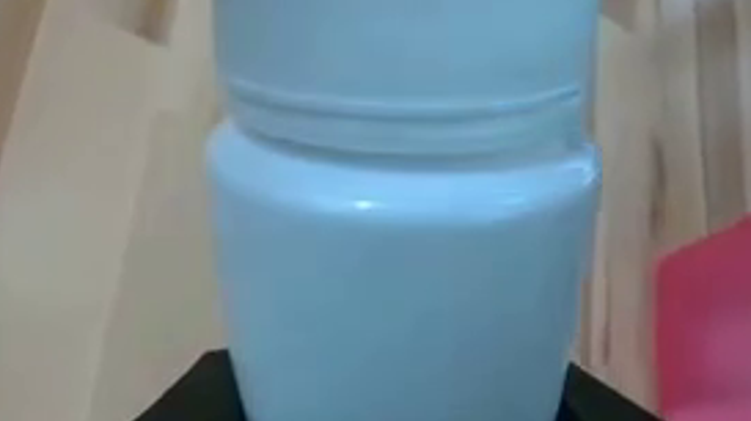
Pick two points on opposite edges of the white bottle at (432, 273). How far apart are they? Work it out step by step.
Actual size ≈ 3.5 cm
Edge pixels: (221, 273), (581, 273)
Apparent size = 581 - 221 = 360 px
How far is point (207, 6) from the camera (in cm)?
32.4
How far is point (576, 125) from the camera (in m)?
0.082
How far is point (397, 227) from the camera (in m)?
0.076
